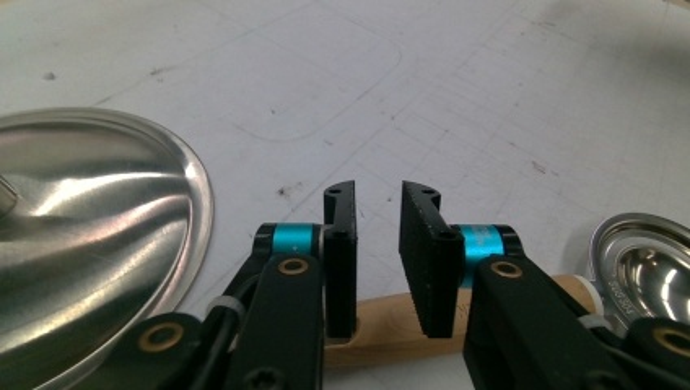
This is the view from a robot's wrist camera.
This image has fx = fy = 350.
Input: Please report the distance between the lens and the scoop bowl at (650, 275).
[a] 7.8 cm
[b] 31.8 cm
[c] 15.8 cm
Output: c
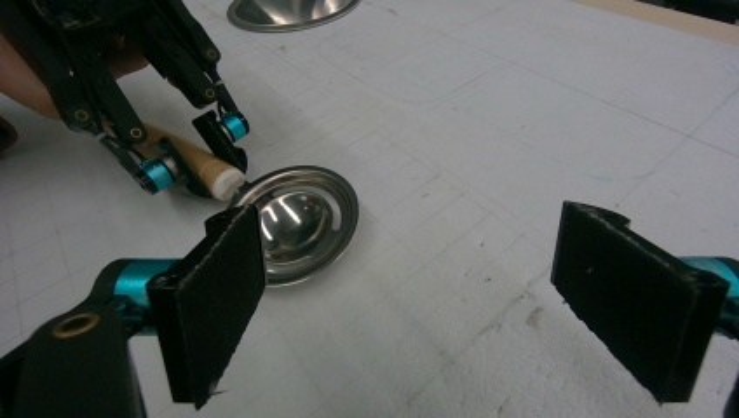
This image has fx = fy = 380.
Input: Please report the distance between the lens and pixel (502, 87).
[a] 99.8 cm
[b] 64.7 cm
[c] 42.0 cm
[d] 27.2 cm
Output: d
